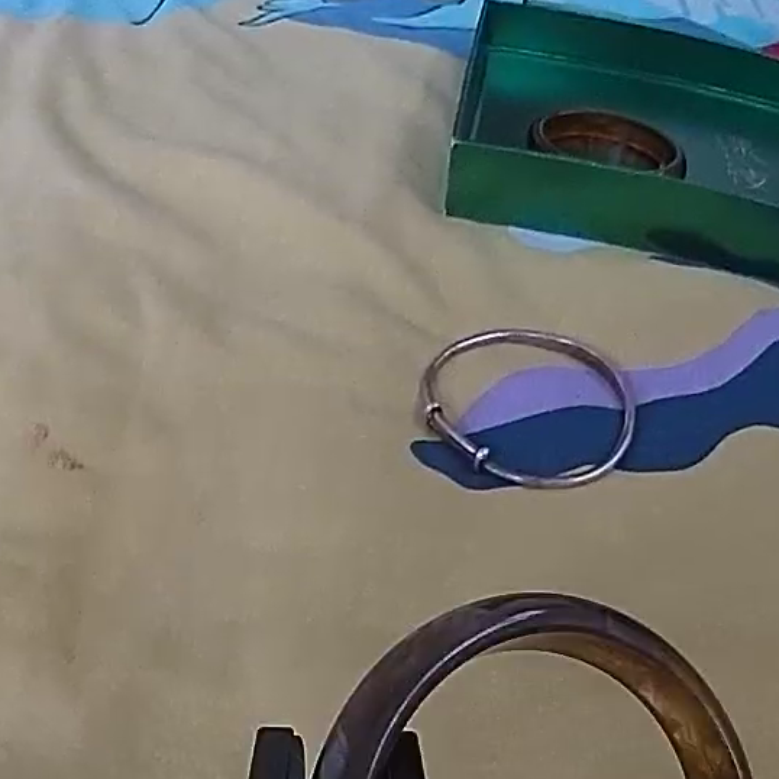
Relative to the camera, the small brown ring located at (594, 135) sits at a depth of 15.0 inches.
